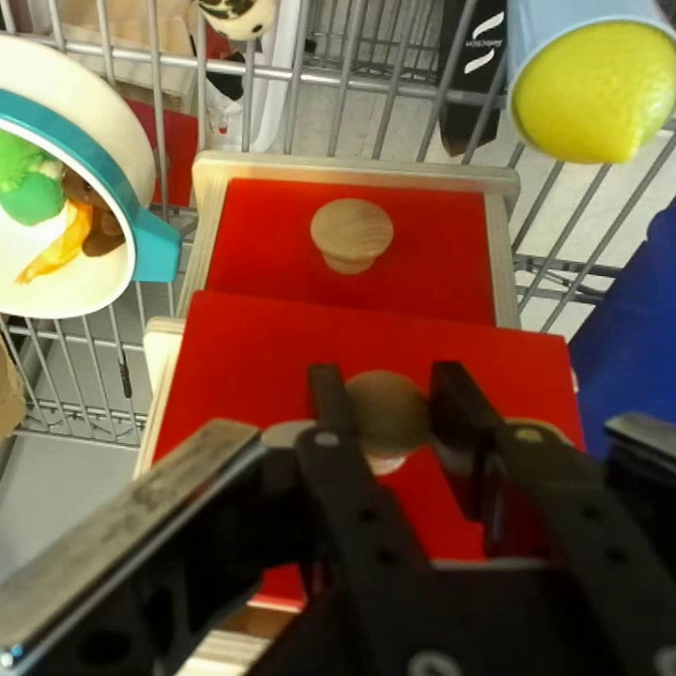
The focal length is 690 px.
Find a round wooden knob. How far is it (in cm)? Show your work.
Pixel: (387, 417)
Endpoints: (382, 370), (400, 466)
Apparent span = sqrt((400 - 382)^2 + (466 - 370)^2) = 98 px
Physical span: about 2.3 cm
Distance from the camera = focal length * physical span / apparent span = 690 * 2.3 / 98 = 16.2 cm
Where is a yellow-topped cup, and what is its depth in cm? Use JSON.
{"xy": [597, 90], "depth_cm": 18.7}
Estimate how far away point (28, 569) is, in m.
0.095
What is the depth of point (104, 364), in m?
0.513
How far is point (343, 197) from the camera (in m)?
0.309
